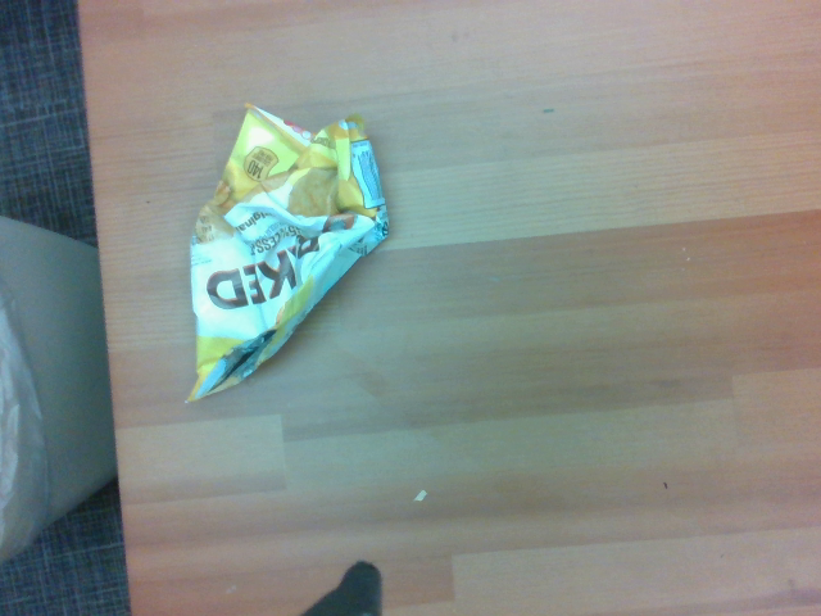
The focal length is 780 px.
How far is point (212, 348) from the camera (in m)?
0.423
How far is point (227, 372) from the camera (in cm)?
42.1
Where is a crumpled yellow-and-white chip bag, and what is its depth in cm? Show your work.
Location: (280, 245)
Edge pixels: (191, 252), (363, 255)
Span in the image = sqrt((363 - 191)**2 + (255 - 252)**2) = 172 px
Physical span ~ 9.2 cm
Depth = focal length * physical span / span in the image = 780 * 9.2 / 172 = 41.7 cm
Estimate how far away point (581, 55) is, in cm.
43.8
